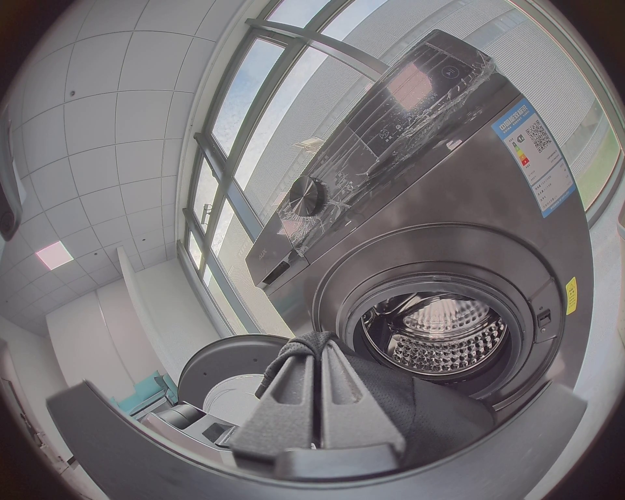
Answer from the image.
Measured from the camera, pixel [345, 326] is 30.2 cm away.
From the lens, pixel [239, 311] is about 242.3 cm away.
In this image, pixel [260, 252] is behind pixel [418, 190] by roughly 21.3 cm.
